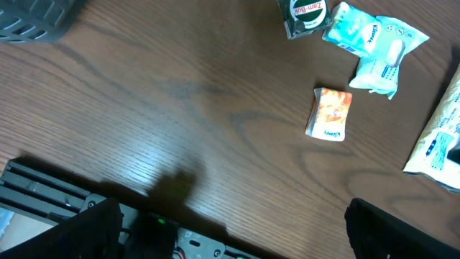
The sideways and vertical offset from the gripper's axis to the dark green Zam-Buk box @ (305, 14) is 10.5 centimeters to the right and 7.5 centimeters up.
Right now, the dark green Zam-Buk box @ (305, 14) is 32.3 centimeters from the gripper tips.
